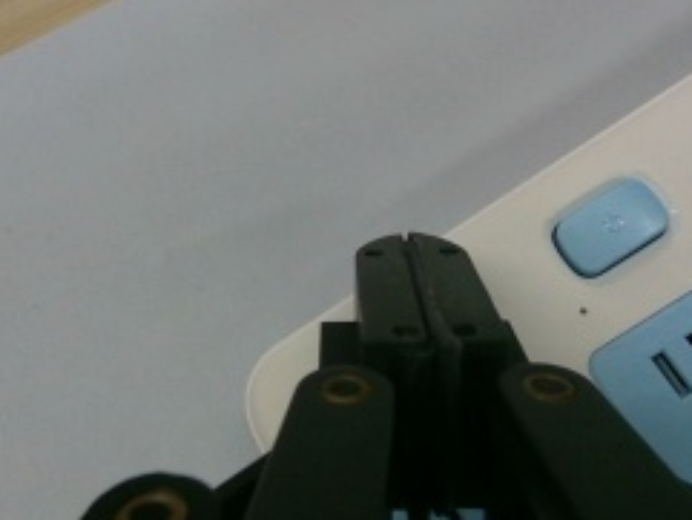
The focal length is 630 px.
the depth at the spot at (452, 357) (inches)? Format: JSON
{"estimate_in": 3.0}
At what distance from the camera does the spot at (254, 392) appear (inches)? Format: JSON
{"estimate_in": 4.7}
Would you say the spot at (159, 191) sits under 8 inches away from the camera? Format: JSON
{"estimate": true}
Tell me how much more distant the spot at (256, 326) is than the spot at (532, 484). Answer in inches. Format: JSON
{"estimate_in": 3.5}
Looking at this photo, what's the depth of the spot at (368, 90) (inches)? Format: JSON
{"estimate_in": 6.2}
